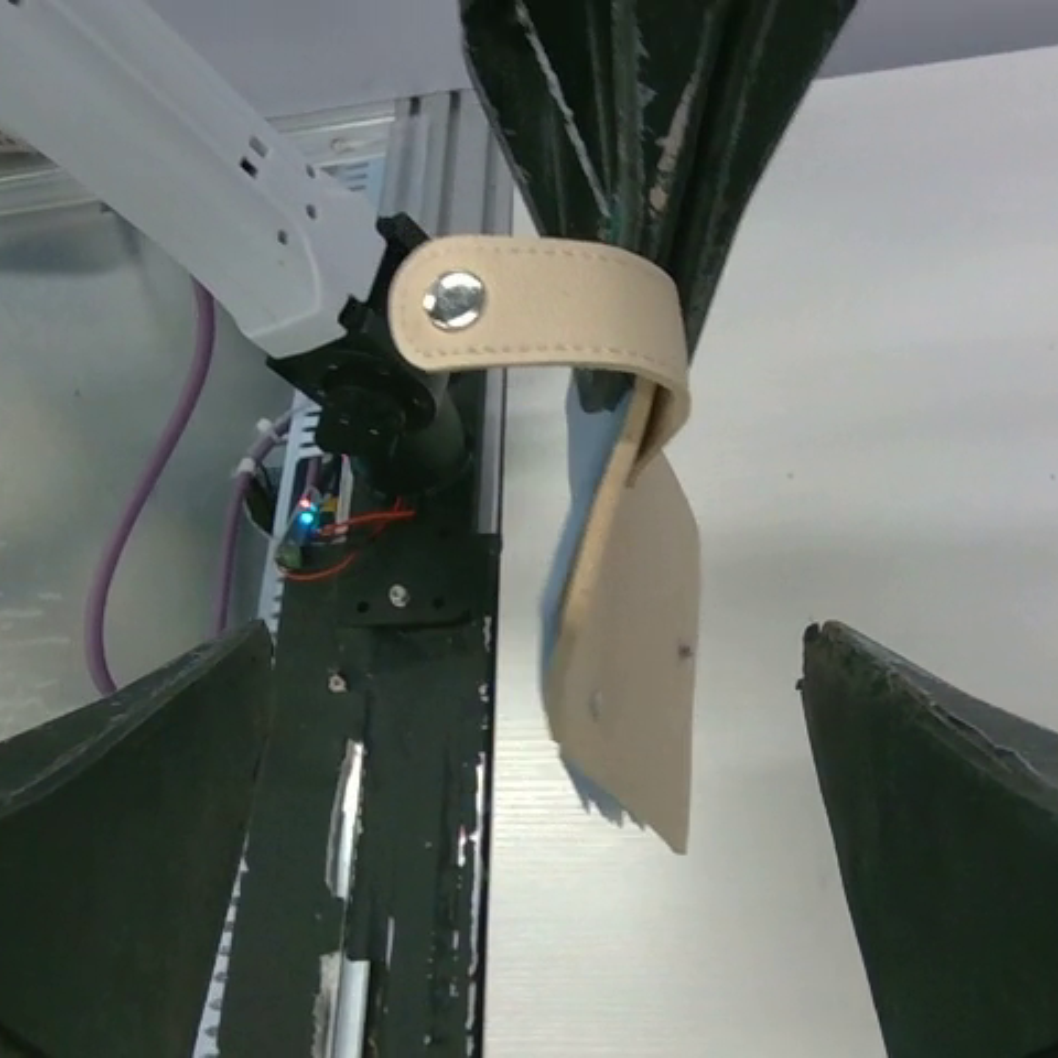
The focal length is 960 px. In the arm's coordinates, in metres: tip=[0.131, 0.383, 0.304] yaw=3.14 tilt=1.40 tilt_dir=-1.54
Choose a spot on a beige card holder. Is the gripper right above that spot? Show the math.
Beige card holder: at (505, 303)
Where the gripper would land: (657, 904)
Gap right in the picture ≈ 0.000 m
Gap up in the picture ≈ 0.045 m
Picture right, in the arm's axes = (cos(yaw), sin(yaw)) = (cos(3.14), sin(3.14)) = (-1.000, 0.002)
Picture up, in the arm's axes = (-sin(yaw), cos(yaw)) = (-0.002, -1.000)
Move = gap right * picture right + gap up * picture up = 0.000 * (-1.000, 0.002) + 0.045 * (-0.002, -1.000) = (0.000, -0.045) m
New position = tip + move = (0.131, 0.383) + (0.000, -0.045) = (0.131, 0.338) m
Length of the move = sqrt(0.000^2 + (-0.045)^2) = 0.045 m
Lined up (within 0.02 m)? 0.045 >= 0.02, so no
